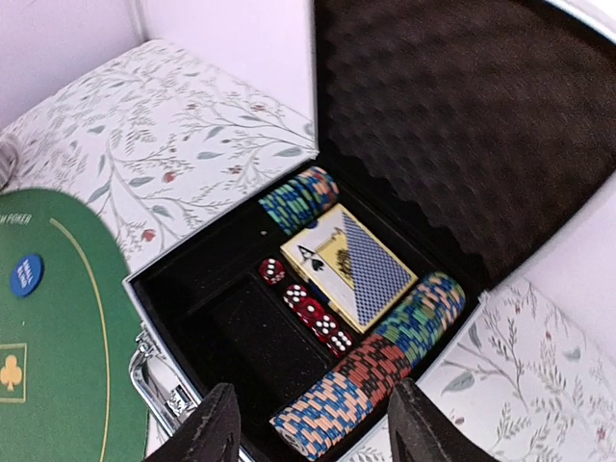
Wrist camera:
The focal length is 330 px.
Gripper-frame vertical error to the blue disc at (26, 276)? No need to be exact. It's 6 centimeters down in the gripper's frame.
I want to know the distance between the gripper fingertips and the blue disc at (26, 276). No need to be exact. I'd put it at 33 centimeters.
